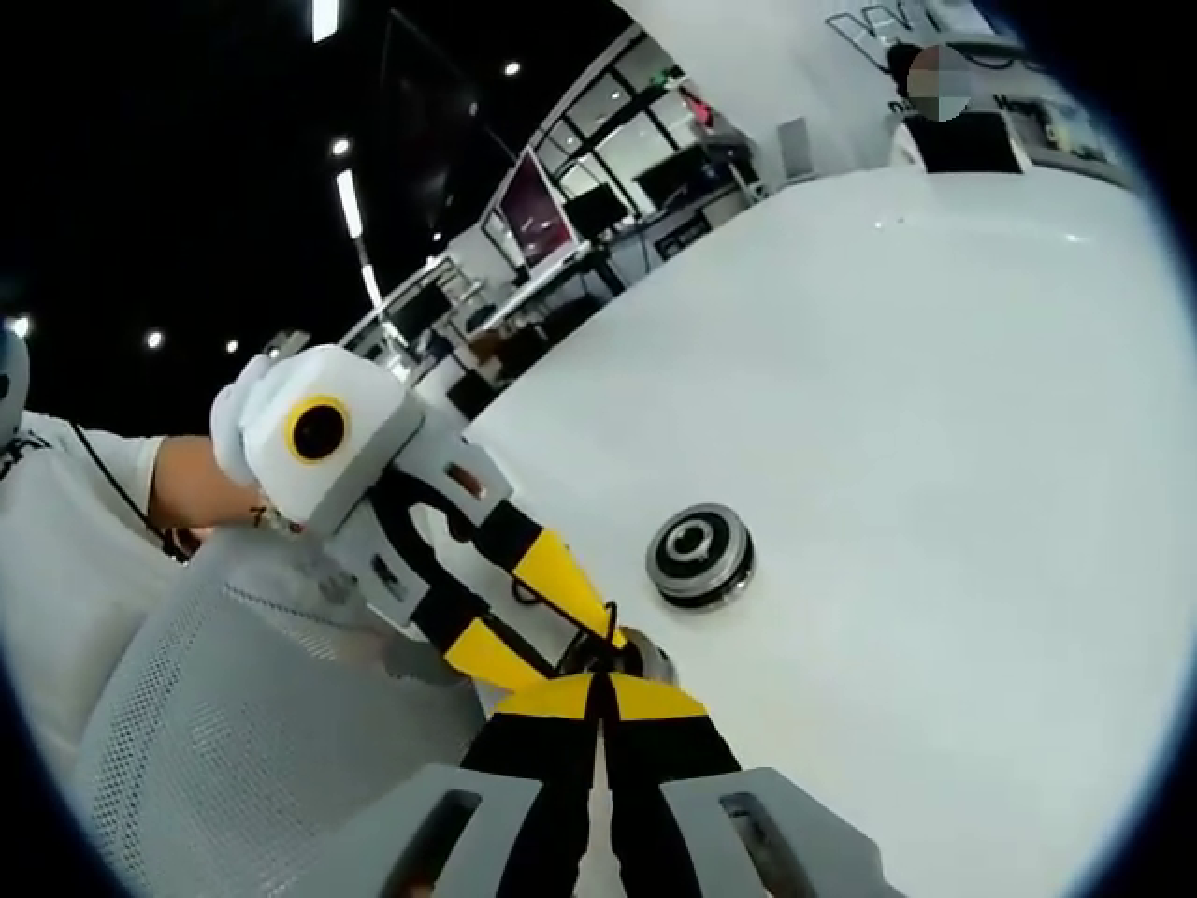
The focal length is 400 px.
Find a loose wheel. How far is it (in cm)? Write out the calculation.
Location: (702, 552)
Edge pixels: (657, 586), (744, 524)
Size in the image = √((744 − 657)² + (586 − 524)²) = 107 px
Physical size ≈ 4.0 cm
Depth = focal length × physical size / size in the image = 400 × 4.0 / 107 = 15.0 cm
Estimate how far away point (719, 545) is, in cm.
14.1
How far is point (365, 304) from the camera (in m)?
4.256
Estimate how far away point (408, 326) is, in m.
3.076
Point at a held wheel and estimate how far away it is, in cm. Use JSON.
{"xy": [642, 659], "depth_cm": 12.6}
